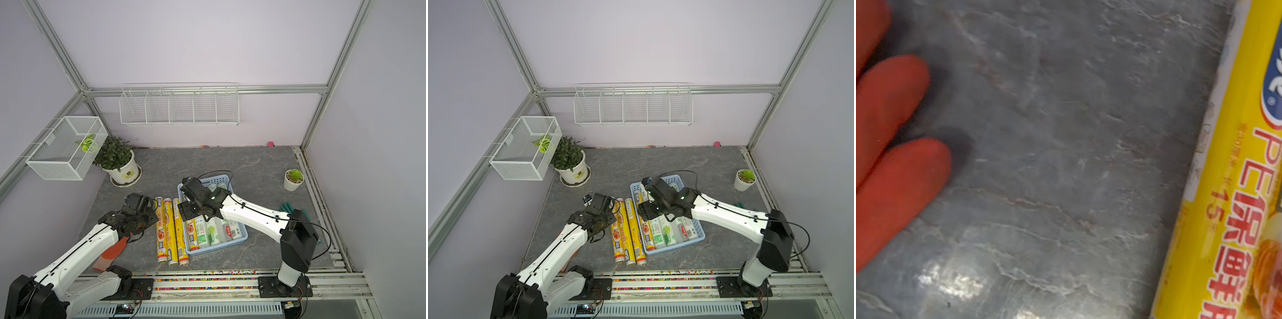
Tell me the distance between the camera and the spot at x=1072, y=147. 168 millimeters, roughly.
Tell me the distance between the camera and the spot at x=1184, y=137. 165 millimeters, roughly.
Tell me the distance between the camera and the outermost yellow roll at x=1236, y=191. 128 millimeters, roughly.
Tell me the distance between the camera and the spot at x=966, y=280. 174 millimeters, roughly.
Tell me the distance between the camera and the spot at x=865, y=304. 177 millimeters, roughly.
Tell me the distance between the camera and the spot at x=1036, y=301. 173 millimeters, roughly.
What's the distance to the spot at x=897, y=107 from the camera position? 159 millimeters from the camera.
